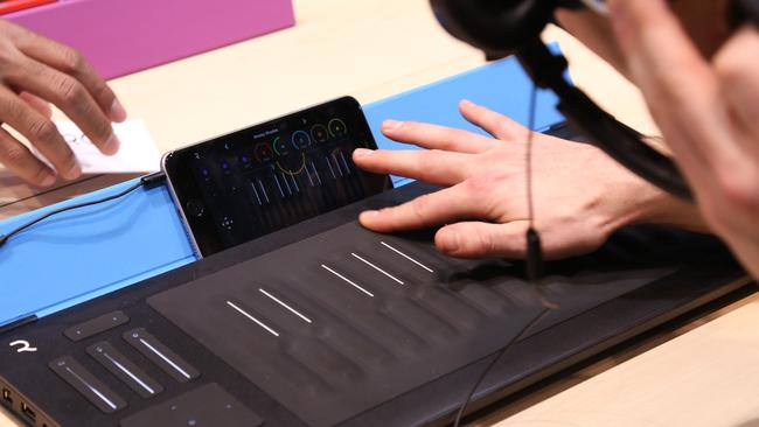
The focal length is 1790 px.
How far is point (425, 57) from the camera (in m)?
1.770
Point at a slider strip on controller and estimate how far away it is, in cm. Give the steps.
Position in the image: (86, 384)
Endpoints: (55, 359), (122, 408)
Size in the image = sqrt((122 - 55)^2 + (408 - 359)^2) = 83 px
Actual size: about 5.5 cm
Depth = focal length * actual size / size in the image = 1790 * 5.5 / 83 = 118.6 cm
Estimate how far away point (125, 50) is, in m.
1.778
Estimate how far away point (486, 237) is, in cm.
129.3
